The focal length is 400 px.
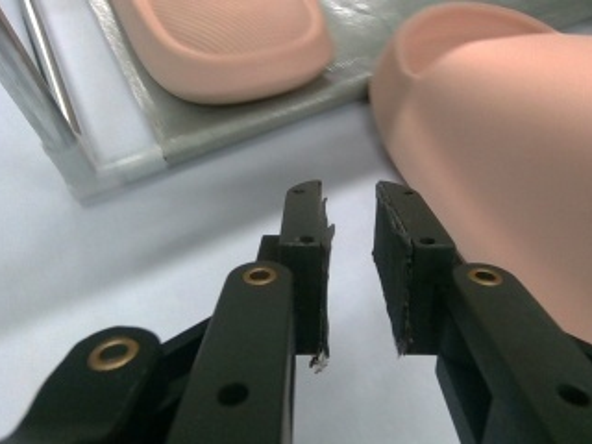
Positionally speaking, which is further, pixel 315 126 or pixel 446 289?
pixel 315 126

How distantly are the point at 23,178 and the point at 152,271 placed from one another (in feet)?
0.234

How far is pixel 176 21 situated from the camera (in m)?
0.175

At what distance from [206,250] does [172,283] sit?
0.017 m

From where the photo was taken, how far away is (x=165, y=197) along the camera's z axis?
0.541 feet

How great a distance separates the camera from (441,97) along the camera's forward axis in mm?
136

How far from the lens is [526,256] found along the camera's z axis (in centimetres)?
11.7

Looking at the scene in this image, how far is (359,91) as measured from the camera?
0.196 meters

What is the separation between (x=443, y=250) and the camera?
7.6cm

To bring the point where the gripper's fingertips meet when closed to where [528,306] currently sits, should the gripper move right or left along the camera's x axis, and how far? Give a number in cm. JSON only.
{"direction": "right", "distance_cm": 2.1}

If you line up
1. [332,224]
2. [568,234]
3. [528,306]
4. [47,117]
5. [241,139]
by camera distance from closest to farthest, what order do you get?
[528,306]
[568,234]
[47,117]
[332,224]
[241,139]

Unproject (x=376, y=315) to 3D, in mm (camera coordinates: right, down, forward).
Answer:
(28, 33, 139)

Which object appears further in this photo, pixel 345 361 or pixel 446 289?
pixel 345 361

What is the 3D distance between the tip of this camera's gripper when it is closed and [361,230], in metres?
0.048

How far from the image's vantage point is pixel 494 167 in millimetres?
120

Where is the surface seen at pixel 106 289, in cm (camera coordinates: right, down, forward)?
(-6.5, 2.3, 14.4)

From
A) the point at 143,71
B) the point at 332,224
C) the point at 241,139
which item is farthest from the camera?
the point at 143,71

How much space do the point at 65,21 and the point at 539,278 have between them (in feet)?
0.847

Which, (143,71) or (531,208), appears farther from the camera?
(143,71)

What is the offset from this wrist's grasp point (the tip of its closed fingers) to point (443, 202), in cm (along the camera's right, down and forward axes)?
(3.7, -0.9, 3.4)

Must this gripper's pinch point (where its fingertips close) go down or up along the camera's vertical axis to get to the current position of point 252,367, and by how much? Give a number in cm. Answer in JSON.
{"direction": "down", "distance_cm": 1.8}

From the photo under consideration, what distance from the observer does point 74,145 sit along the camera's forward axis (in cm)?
14.3

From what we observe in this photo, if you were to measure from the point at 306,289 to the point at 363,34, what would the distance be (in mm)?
190

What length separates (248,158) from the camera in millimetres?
176

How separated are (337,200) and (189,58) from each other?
0.084 meters

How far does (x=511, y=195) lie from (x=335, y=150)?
0.269 ft

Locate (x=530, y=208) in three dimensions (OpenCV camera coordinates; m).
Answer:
(0.068, -0.004, 0.112)
